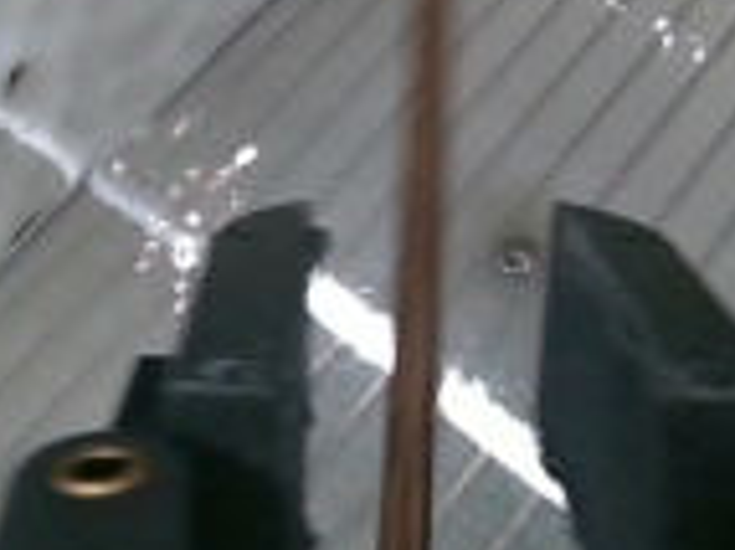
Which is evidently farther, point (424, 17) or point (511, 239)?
point (424, 17)

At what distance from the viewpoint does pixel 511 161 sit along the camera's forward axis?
0.667ft

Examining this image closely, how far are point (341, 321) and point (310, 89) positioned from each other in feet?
0.162

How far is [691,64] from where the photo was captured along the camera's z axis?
8.28 inches

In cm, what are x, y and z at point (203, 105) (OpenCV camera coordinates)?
(-3.2, -3.3, 21.4)

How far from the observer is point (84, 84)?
0.194 metres

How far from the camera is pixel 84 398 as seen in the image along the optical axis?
0.619ft

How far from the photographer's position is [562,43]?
215 mm

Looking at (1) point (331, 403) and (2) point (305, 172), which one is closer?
(1) point (331, 403)

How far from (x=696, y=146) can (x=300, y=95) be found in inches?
2.89

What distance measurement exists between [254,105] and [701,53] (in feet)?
0.279

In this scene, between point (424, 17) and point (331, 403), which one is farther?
point (424, 17)

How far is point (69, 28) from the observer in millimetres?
184

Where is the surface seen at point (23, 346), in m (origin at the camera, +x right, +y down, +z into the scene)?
(-0.060, 0.012, 0.194)

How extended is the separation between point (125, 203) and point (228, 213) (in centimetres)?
2.0

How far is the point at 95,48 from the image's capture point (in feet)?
0.630

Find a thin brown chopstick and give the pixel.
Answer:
(413, 264)

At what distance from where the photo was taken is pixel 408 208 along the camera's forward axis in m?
0.200
